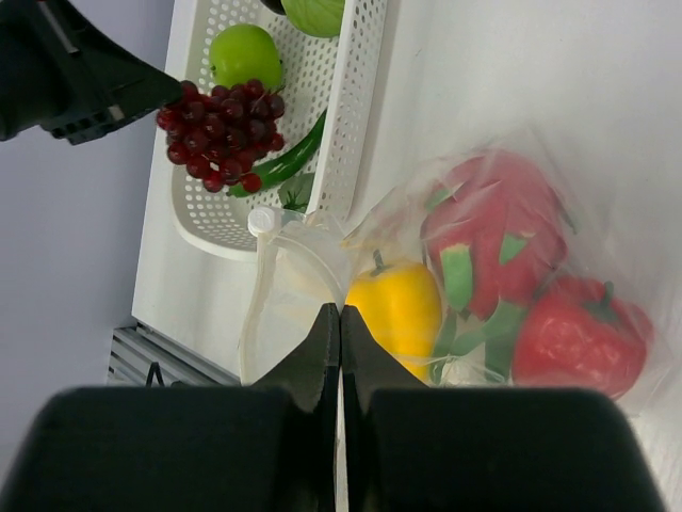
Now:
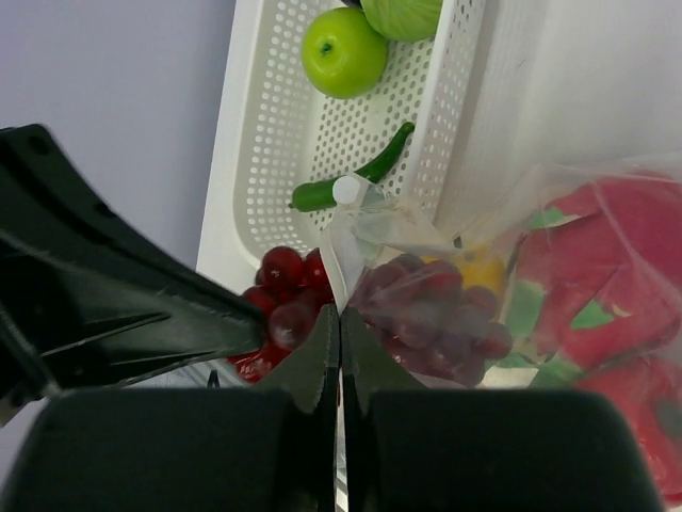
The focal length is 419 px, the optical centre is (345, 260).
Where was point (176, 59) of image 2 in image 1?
hidden
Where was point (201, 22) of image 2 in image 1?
[139, 34]
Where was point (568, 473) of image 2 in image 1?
on the gripper
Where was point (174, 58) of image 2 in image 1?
hidden
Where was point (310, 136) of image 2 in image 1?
hidden
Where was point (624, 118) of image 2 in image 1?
[497, 90]
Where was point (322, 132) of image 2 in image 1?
hidden
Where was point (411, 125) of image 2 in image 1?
hidden
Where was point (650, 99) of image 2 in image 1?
[513, 74]
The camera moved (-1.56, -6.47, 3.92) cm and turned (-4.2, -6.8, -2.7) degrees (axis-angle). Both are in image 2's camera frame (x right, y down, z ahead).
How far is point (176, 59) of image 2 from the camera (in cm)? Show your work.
Match in image 1: hidden, so can't triangulate
Estimated depth ≈ 62.9 cm
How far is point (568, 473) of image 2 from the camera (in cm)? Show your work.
Match in image 1: it moves with the camera, so can't triangulate
Estimated depth ≈ 3.0 cm
